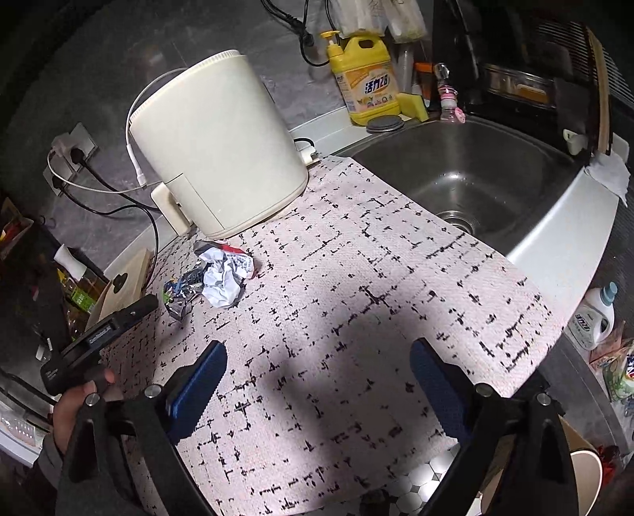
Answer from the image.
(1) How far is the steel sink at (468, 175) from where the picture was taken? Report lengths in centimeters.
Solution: 44.4
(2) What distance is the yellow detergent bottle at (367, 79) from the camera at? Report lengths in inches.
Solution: 15.6
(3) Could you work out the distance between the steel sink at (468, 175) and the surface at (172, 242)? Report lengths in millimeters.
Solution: 688
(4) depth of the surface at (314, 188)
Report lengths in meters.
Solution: 0.362
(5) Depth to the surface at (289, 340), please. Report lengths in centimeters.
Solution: 21.9
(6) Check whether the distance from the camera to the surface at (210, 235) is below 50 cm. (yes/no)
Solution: yes
